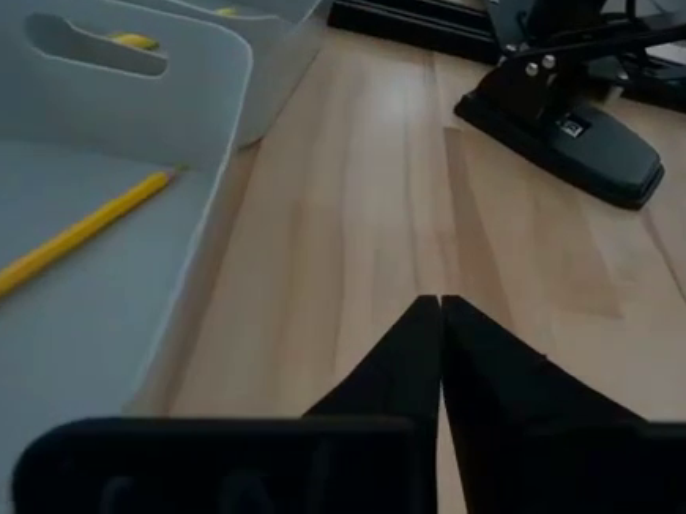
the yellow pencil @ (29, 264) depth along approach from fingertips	81 mm
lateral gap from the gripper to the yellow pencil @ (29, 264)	153 mm left
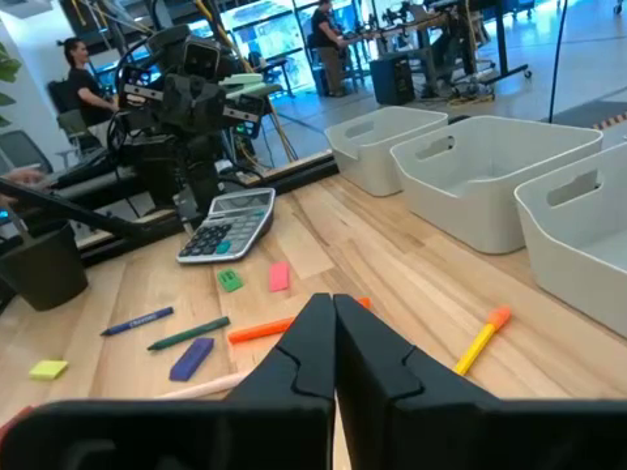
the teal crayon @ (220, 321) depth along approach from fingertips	283 mm
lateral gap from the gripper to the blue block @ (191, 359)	110 mm left
